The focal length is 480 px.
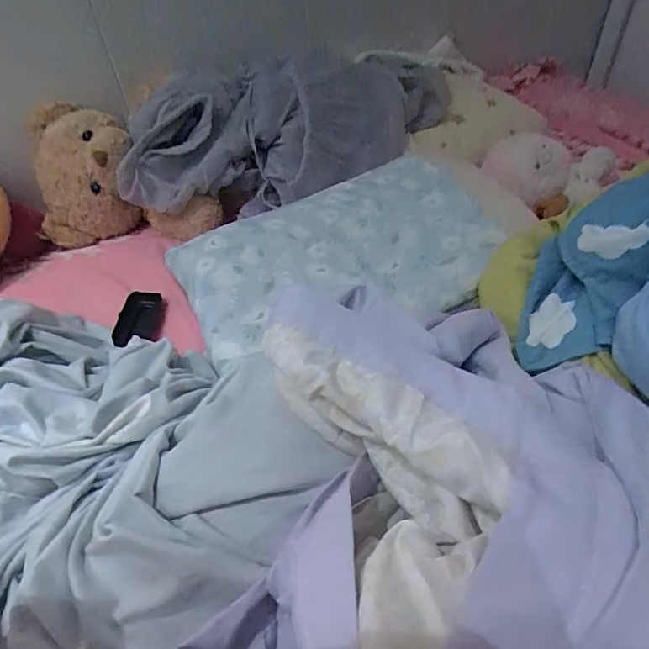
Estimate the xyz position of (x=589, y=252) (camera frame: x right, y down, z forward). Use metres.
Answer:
(0.279, -0.076, 0.508)

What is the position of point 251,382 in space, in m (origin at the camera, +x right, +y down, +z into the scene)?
(-0.066, 0.052, 0.436)

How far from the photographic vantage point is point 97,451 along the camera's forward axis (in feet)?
1.458

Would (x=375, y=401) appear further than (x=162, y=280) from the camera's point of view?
No

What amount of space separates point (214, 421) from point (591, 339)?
37.9 cm

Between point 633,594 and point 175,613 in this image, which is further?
point 175,613

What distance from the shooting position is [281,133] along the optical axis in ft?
2.614

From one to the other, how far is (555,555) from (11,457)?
0.434 meters

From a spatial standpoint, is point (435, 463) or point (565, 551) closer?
point (565, 551)

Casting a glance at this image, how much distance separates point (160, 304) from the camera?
0.758m

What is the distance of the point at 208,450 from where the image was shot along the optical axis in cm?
40.7

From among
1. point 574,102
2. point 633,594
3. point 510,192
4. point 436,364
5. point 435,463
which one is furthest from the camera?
point 574,102

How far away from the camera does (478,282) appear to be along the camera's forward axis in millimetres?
624

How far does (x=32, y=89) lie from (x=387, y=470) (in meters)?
0.944

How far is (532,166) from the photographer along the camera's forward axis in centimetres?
78.5

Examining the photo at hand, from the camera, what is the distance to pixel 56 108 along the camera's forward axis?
3.036 ft

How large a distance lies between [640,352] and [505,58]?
1.073 meters

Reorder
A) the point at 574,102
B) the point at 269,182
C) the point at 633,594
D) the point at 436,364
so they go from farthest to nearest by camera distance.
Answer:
1. the point at 574,102
2. the point at 269,182
3. the point at 436,364
4. the point at 633,594

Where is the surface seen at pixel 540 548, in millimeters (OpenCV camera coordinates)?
(101, 104, 224)

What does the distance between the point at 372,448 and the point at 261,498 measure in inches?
3.85

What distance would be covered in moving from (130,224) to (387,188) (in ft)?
1.602

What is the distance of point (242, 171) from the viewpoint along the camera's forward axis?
0.859 meters

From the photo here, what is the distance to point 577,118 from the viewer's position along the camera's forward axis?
4.333 feet
